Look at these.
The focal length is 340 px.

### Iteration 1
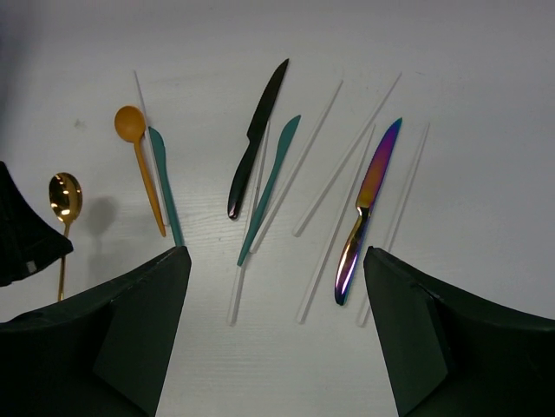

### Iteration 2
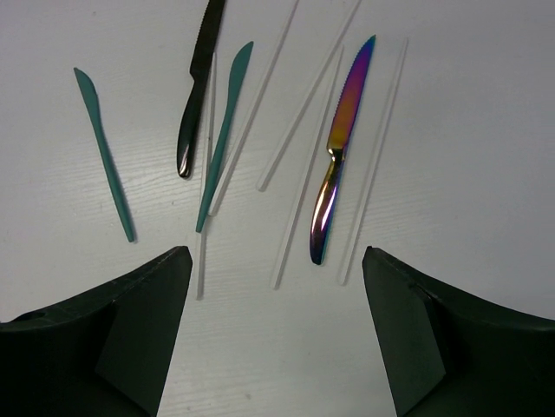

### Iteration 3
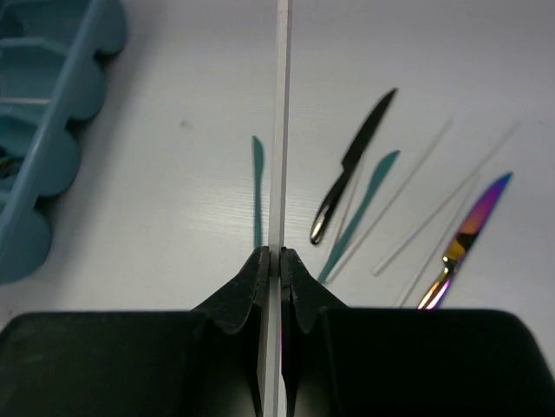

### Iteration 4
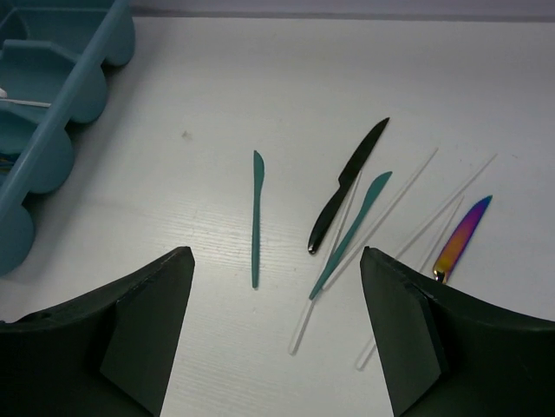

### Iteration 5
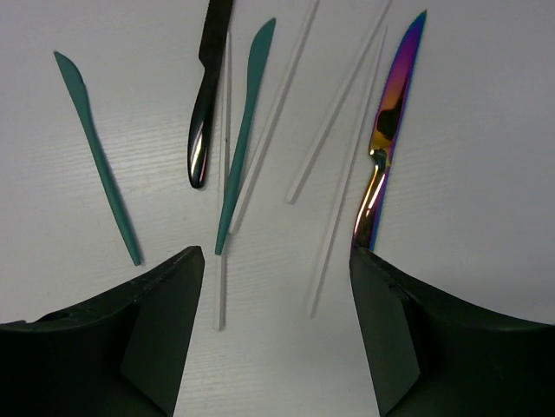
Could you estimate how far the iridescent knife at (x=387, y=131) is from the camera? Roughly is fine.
0.25 m

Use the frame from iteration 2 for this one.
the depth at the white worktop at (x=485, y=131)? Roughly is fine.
0.29 m

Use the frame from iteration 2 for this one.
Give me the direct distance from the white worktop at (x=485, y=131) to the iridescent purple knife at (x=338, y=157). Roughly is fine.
0.13 m

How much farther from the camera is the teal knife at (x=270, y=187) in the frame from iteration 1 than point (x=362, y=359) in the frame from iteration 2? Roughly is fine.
0.09 m

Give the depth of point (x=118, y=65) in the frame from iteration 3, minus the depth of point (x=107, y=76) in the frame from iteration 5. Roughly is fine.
0.29 m

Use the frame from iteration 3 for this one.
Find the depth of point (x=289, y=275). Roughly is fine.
0.11 m

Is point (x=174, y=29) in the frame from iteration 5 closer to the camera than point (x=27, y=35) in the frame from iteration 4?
yes

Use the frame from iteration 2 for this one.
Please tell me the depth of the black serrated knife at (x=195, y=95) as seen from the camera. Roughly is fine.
0.32 m

